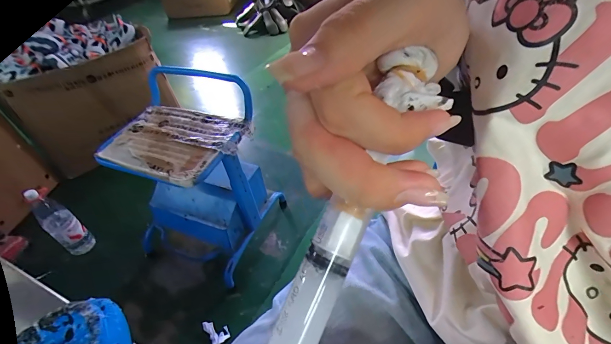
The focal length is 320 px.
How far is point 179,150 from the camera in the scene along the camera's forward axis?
0.85 metres

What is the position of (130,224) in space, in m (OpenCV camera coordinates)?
(-0.726, 0.219, 1.327)

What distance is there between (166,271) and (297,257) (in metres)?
0.45

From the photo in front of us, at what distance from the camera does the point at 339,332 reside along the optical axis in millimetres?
298

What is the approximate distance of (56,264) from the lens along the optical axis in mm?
1150

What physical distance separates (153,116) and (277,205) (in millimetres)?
527

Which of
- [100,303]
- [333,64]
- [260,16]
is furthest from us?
[260,16]

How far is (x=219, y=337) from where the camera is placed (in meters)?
0.93

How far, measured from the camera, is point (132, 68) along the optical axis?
1356 millimetres

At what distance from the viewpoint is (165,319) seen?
1.02 meters

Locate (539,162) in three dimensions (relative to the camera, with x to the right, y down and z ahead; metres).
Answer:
(0.115, -0.005, 0.157)

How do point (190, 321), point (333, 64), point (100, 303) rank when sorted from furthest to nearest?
point (190, 321)
point (100, 303)
point (333, 64)

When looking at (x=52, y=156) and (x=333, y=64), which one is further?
(x=52, y=156)

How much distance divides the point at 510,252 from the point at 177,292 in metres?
1.09

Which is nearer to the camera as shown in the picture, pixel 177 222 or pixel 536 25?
pixel 536 25

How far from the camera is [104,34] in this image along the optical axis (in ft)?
4.70

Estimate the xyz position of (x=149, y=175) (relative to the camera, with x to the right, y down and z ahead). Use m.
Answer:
(-0.393, 0.010, 0.807)

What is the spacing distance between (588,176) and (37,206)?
137.7 centimetres

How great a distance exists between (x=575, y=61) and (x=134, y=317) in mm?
1225

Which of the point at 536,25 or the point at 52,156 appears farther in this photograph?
the point at 52,156

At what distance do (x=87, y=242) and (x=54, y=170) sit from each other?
0.48m

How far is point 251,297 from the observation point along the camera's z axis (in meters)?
1.03

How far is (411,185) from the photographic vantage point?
0.10 meters
